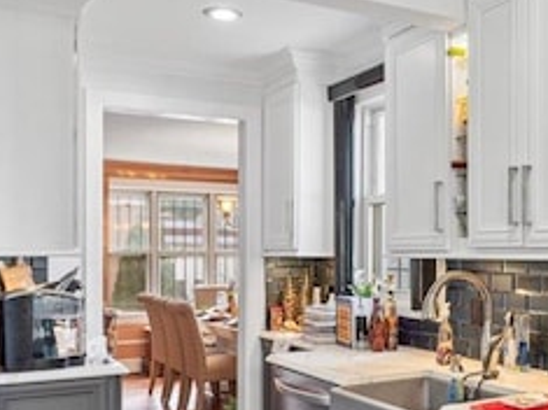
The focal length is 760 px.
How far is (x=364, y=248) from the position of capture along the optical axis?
4.27 meters

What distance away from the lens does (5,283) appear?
3.35 metres

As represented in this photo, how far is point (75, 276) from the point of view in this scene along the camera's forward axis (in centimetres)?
351

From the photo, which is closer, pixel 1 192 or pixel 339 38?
pixel 1 192

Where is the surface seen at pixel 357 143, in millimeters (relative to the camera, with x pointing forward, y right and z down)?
(4310, 484, -344)

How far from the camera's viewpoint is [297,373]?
324 cm

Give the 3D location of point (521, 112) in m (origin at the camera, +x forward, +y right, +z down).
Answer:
(2.51, 0.84, -0.31)

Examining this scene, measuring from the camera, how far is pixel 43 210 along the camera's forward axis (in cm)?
335

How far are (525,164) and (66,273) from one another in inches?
82.3

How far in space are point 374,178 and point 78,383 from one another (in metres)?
1.90

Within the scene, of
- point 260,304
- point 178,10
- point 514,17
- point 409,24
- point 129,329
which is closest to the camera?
point 514,17

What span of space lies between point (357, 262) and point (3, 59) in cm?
202

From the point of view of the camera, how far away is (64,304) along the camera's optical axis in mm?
3304

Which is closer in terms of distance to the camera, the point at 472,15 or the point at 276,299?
the point at 472,15

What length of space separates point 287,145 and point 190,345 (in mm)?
2412

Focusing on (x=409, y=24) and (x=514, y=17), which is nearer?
(x=514, y=17)

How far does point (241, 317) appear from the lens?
4618 mm

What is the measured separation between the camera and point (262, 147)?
15.8 feet

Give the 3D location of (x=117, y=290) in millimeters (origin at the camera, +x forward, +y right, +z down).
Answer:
(9343, -1767, 1015)

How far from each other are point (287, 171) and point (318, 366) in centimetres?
160

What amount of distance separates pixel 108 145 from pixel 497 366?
257 inches

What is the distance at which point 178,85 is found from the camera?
187 inches

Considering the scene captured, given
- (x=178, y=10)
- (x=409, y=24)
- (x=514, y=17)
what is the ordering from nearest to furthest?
(x=514, y=17), (x=409, y=24), (x=178, y=10)
